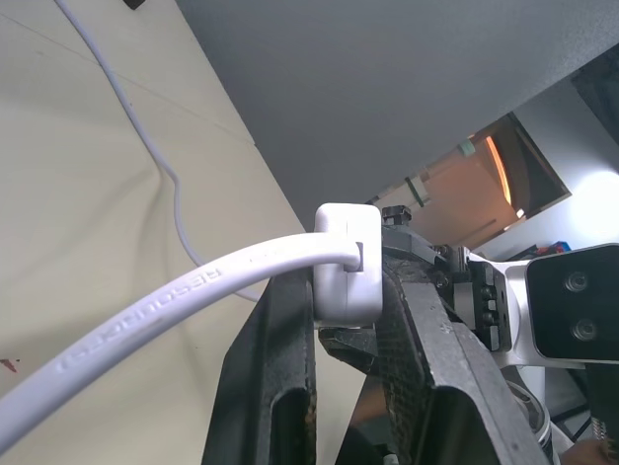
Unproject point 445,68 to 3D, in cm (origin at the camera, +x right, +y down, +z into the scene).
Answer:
(26.0, -31.4, 74.4)

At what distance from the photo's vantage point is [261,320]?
72 mm

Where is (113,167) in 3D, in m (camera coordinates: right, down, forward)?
(-0.134, -0.045, 0.265)

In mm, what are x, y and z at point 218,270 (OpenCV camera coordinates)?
(-15, 6, 66)

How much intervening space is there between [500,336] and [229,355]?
13.6 centimetres

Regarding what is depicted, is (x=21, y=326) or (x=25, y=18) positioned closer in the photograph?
(x=21, y=326)

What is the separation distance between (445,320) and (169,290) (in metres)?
0.049

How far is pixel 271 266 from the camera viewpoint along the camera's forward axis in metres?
0.069

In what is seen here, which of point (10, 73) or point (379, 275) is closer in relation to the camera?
point (379, 275)

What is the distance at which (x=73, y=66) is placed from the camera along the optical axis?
28.5cm

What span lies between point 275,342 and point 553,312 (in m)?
0.143

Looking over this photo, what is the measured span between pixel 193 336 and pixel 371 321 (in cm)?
19.0

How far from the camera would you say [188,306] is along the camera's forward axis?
2.46 inches

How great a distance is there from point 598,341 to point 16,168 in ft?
0.879

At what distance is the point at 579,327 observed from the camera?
15.1 cm

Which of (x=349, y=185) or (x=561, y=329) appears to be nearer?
(x=561, y=329)

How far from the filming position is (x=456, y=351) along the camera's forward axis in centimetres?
6.5

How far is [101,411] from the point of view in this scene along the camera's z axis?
0.539ft

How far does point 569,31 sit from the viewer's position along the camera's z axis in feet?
2.350

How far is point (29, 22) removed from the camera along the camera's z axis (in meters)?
0.267

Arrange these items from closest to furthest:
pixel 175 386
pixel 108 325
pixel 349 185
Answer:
pixel 108 325, pixel 175 386, pixel 349 185

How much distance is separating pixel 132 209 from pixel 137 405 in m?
0.129

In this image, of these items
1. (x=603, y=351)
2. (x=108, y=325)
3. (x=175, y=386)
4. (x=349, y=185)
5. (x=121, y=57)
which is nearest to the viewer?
(x=108, y=325)
